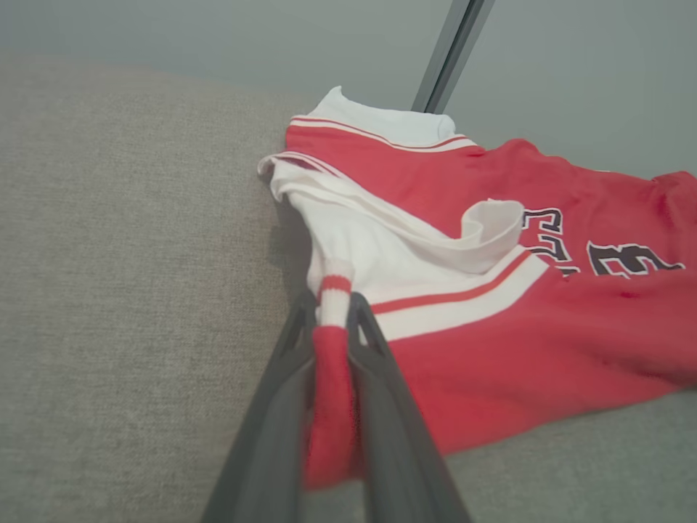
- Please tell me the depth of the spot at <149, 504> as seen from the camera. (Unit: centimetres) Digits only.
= 9.7
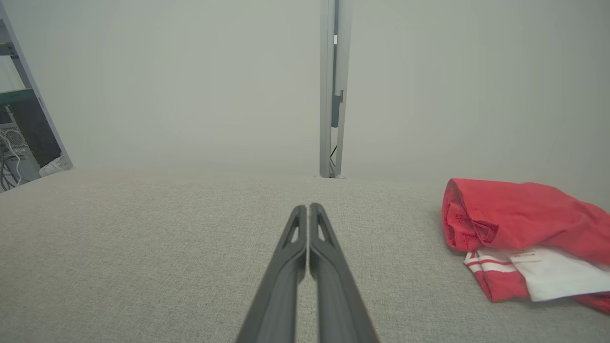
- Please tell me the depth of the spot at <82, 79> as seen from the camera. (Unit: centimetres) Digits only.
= 73.2
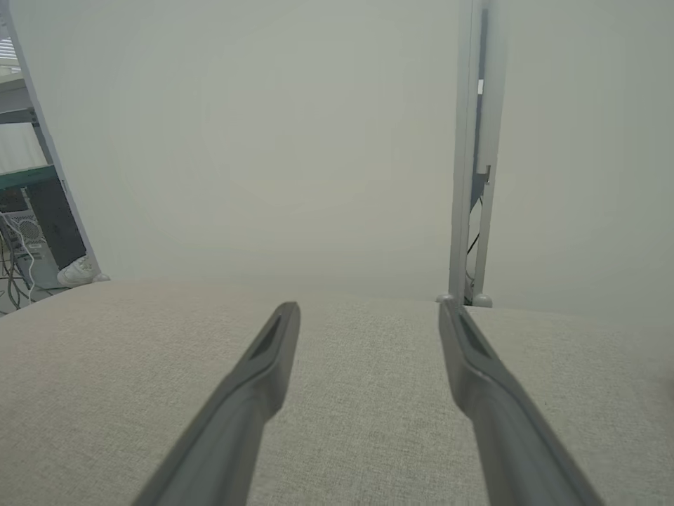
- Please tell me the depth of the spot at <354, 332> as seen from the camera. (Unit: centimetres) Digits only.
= 37.1
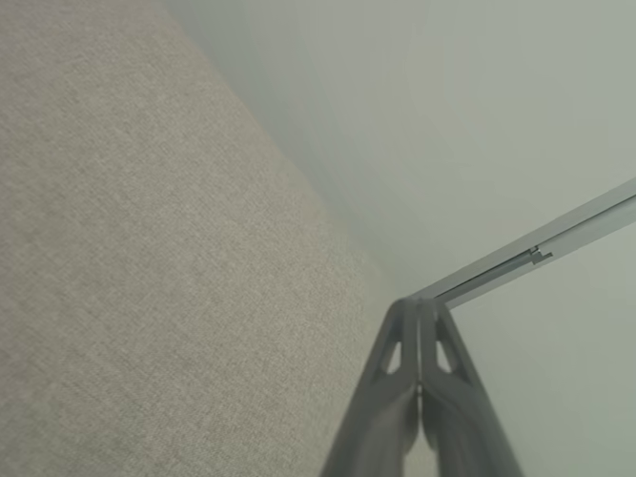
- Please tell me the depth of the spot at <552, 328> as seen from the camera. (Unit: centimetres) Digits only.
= 77.4
